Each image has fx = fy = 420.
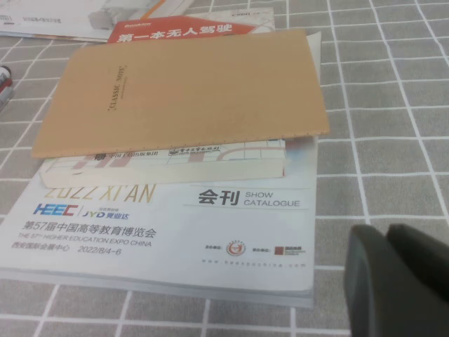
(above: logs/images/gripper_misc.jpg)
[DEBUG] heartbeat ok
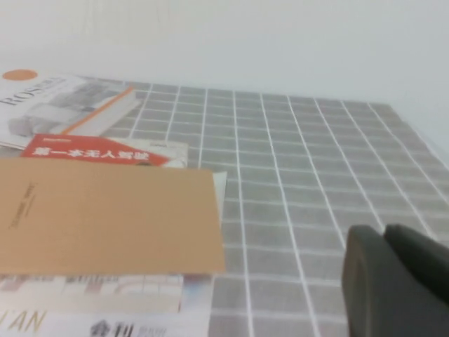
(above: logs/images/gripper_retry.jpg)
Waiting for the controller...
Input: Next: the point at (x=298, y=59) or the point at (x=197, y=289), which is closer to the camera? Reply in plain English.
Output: It looks like the point at (x=197, y=289) is nearer.
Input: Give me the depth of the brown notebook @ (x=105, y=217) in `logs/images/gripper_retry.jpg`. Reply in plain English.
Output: That's 33.0 centimetres.
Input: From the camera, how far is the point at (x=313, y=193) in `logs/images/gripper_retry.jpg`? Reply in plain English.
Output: It's about 45.8 centimetres away.
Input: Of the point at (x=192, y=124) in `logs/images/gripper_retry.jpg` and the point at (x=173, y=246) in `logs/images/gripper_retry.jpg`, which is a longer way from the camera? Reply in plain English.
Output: That would be the point at (x=192, y=124) in `logs/images/gripper_retry.jpg`.
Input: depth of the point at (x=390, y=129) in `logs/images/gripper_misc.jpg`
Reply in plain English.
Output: Looks like 31.8 centimetres.
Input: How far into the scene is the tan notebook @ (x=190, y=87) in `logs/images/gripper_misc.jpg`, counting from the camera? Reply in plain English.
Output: The camera is 32.3 centimetres from the tan notebook @ (x=190, y=87) in `logs/images/gripper_misc.jpg`.
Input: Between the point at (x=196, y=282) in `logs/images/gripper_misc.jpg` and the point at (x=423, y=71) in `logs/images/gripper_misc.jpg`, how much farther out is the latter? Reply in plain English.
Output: Looks like 12.8 centimetres.
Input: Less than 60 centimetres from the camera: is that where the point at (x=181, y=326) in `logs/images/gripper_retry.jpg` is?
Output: Yes.
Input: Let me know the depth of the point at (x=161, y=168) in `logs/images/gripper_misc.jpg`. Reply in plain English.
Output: Looks like 28.3 centimetres.
